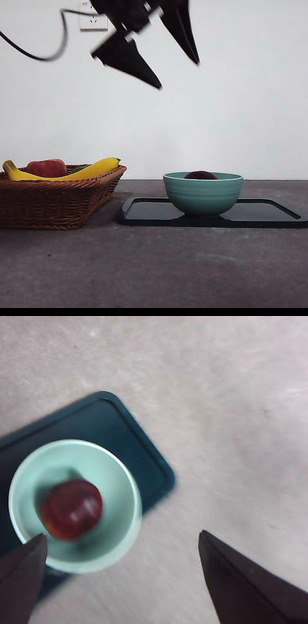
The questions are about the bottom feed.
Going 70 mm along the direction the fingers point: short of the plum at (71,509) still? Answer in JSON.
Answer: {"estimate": true}
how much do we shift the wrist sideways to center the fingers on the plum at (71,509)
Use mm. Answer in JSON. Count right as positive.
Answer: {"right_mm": -53}
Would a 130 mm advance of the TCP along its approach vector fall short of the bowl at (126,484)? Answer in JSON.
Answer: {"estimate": true}
